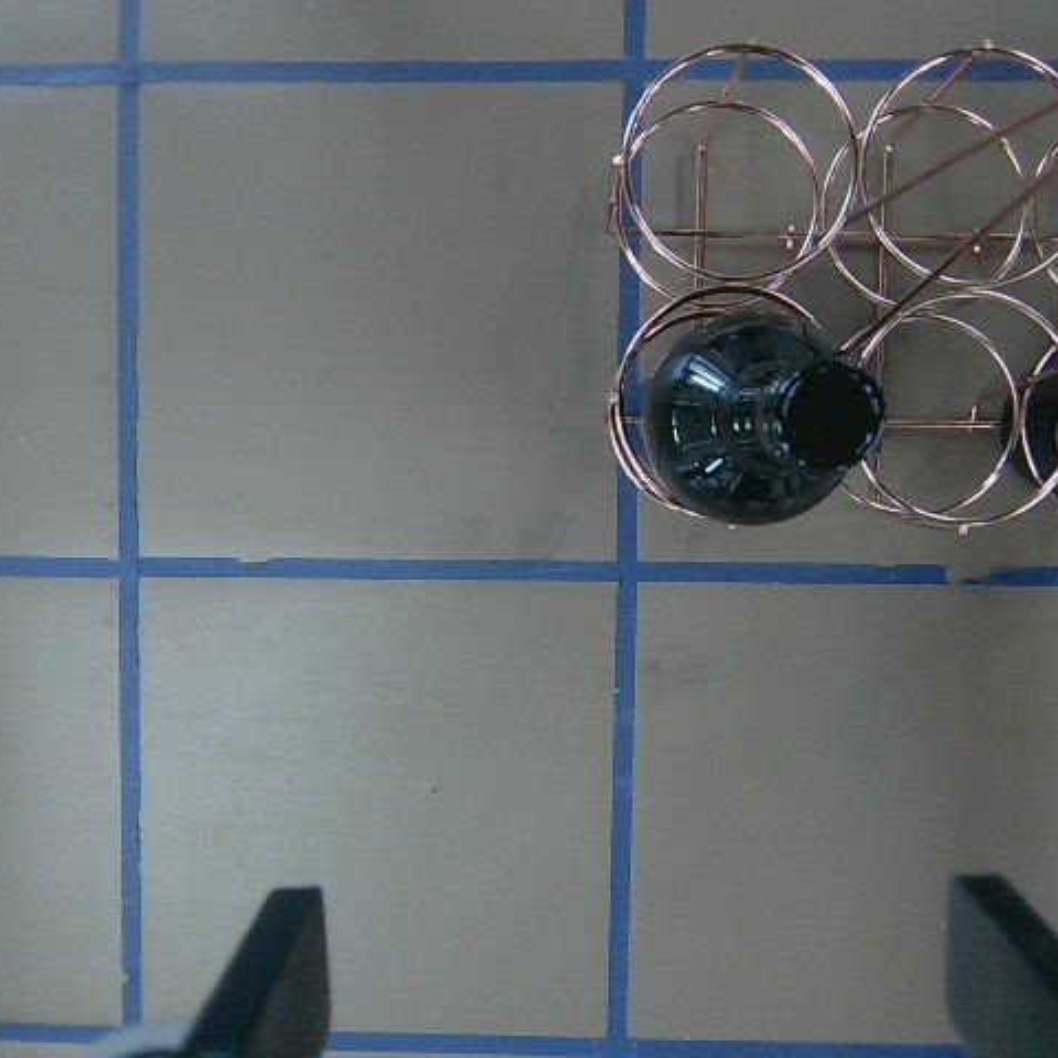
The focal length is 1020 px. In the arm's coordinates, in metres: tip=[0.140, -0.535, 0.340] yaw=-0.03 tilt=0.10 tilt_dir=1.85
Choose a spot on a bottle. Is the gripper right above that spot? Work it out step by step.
Bottle: pixel (757, 419)
Where the gripper would land: (604, 652)
Error right in the picture ≈ 0.037 m
Error up in the picture ≈ 0.087 m
Picture right, in the arm's axes = (cos(yaw), sin(yaw)) = (cos(-0.03), sin(-0.03)) = (1.000, -0.030)
Picture up, in the arm's axes = (-sin(yaw), cos(yaw)) = (0.030, 1.000)
Move = error right × picture right + error up × picture up = 0.037 × (1.000, -0.030) + 0.087 × (0.030, 1.000) = (0.040, 0.086) m
New position = tip + move = (0.140, -0.535) + (0.040, 0.086) = (0.180, -0.449) m
Distance to move = √(0.040² + 0.086²) = 0.095 m
Lined up (within 0.02 m)? 0.095 ≥ 0.02, so no
